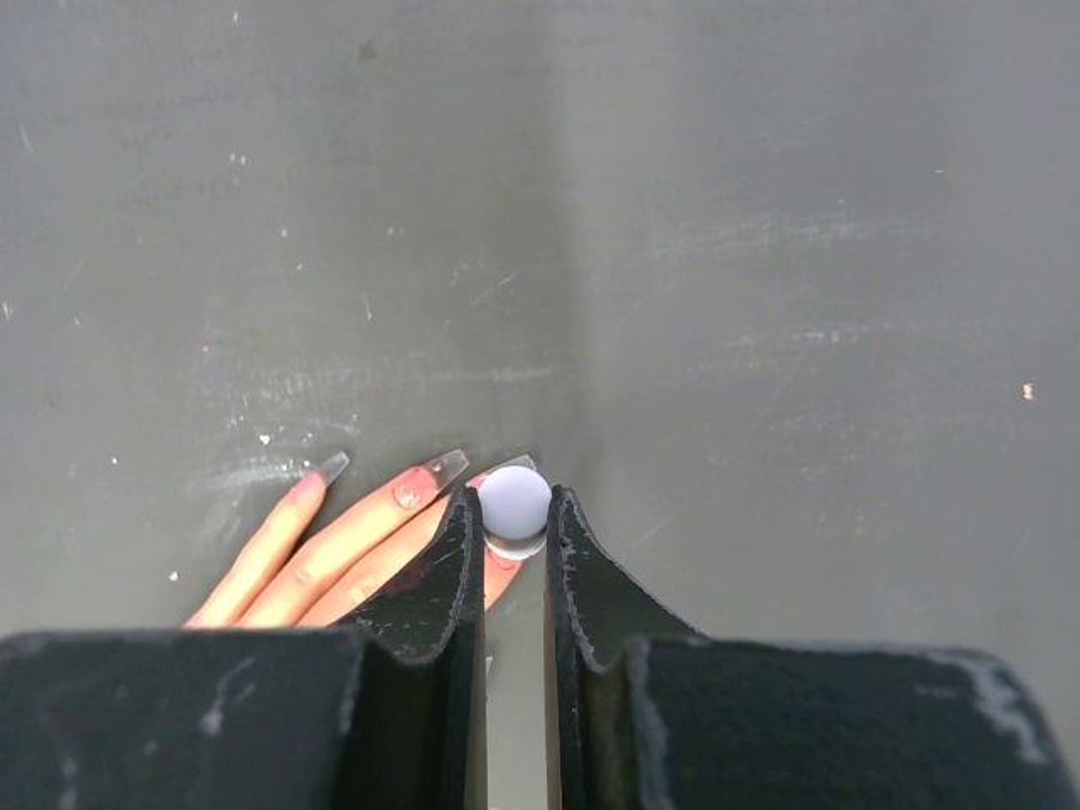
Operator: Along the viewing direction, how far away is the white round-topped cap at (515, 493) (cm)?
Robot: 13.0 cm
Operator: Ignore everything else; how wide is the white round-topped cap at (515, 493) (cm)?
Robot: 1.4 cm
